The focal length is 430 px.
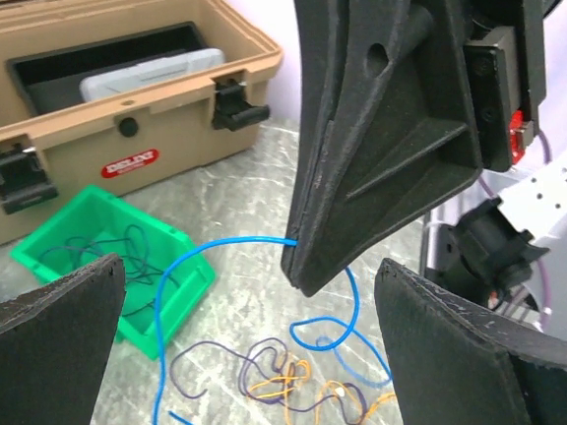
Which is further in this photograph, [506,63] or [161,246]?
[161,246]

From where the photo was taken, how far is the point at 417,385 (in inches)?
4.24

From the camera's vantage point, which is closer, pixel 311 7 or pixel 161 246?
pixel 311 7

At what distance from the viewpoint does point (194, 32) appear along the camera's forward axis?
0.66 metres

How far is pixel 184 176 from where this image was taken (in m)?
0.63

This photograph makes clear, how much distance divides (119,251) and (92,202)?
73 millimetres

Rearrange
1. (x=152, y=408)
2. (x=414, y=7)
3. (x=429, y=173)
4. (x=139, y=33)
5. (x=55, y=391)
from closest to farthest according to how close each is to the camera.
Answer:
(x=55, y=391) → (x=414, y=7) → (x=429, y=173) → (x=152, y=408) → (x=139, y=33)

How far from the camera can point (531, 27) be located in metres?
0.13

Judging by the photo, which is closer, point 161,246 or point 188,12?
point 161,246

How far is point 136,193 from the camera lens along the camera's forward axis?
595 millimetres

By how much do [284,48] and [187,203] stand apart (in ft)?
1.04

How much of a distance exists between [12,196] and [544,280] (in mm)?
652

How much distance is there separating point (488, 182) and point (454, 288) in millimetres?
263

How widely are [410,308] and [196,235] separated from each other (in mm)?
477

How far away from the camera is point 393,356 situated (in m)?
0.13

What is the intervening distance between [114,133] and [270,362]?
31.7 cm

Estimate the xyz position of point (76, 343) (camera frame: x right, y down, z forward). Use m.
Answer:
(-0.054, 0.035, 0.109)

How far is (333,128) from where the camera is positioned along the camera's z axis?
0.14 metres

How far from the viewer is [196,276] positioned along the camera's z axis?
1.567ft

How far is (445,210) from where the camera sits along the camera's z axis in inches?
25.94

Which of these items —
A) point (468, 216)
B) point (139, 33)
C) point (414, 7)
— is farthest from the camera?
point (139, 33)

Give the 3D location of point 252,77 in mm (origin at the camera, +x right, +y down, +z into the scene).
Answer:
(-39, -168, 527)

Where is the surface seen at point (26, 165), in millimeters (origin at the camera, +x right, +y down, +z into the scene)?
(-262, -47, 419)
